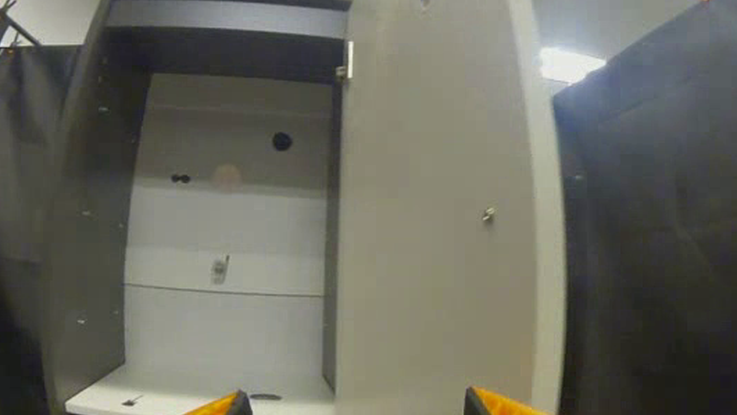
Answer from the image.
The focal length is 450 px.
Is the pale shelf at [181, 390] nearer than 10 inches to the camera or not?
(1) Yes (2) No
(2)
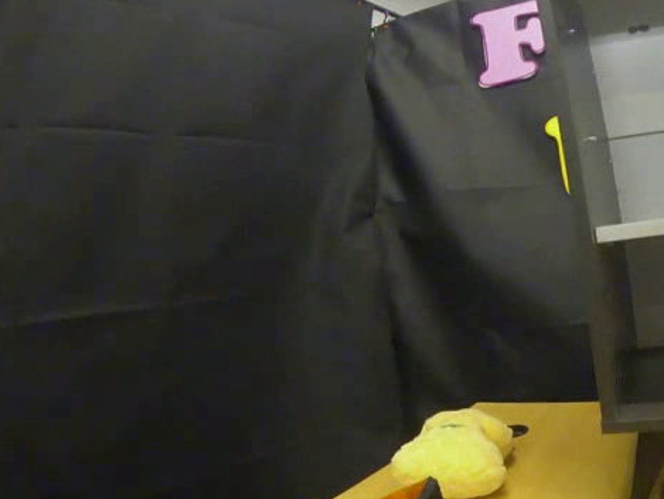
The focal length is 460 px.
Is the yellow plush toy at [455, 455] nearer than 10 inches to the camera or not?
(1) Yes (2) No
(2)
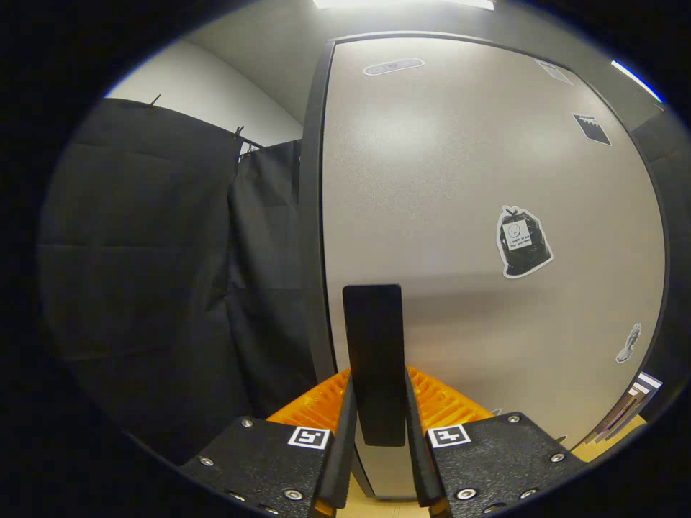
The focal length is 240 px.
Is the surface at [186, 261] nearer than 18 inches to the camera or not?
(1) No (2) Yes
(1)
